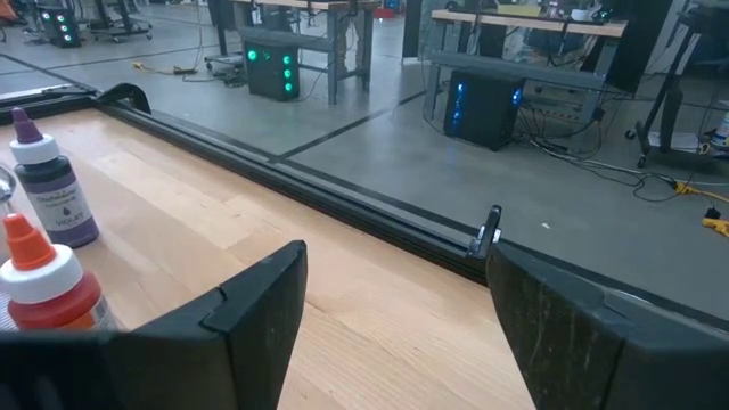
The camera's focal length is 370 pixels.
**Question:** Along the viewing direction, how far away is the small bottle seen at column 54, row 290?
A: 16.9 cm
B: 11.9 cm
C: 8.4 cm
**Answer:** A

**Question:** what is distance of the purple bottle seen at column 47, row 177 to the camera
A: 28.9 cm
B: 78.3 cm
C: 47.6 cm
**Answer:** A

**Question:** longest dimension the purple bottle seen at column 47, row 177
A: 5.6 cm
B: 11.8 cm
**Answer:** B

